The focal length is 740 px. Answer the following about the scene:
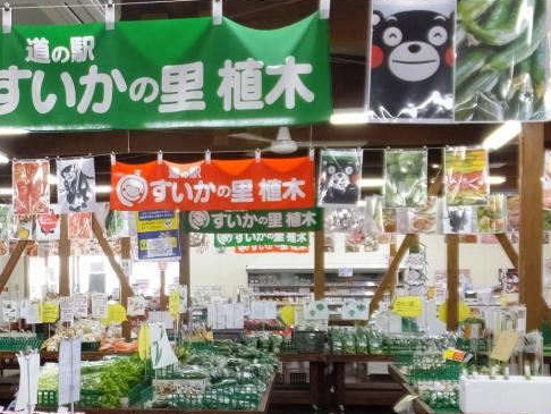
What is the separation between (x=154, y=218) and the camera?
10.6m

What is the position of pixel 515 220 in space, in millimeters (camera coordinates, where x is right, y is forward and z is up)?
(4397, 14688, -308)

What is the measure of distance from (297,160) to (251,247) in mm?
10851

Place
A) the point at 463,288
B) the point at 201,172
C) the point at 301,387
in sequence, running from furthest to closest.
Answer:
the point at 463,288 → the point at 301,387 → the point at 201,172

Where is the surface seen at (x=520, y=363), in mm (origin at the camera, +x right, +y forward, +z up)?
(2093, 6661, -1367)

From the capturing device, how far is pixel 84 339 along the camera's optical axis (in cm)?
1046

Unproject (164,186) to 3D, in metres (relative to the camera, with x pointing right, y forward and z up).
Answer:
(-1.40, 9.35, 0.26)

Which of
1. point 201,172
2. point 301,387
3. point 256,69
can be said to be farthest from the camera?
point 301,387

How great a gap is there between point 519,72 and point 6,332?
9364mm

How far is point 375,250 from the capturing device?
20239 millimetres

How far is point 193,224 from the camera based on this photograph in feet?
38.3

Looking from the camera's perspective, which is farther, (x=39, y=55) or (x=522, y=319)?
(x=522, y=319)

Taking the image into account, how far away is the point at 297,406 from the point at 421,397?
187 inches

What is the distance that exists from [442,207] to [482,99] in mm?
6542

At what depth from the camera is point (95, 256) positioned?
77.5 ft

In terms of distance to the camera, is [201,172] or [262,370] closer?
[262,370]

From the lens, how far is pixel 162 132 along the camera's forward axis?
1020cm

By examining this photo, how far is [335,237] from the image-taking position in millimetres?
20436

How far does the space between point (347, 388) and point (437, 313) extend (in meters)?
2.64

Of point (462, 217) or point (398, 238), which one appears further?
point (398, 238)

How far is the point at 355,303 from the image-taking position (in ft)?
45.8

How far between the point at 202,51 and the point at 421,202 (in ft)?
19.0

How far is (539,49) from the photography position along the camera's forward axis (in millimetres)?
4929
